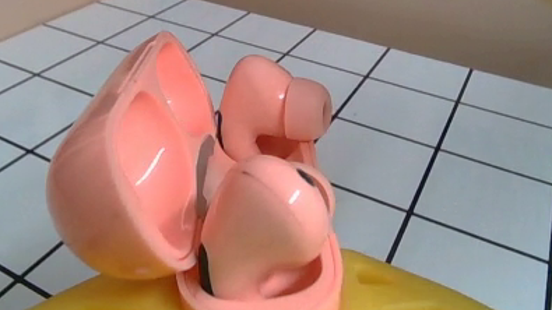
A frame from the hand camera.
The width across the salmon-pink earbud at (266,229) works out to 1.5 centimeters.
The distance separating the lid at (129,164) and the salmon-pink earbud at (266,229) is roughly 2.0 centimeters.
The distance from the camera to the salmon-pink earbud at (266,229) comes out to 6.8 centimeters.
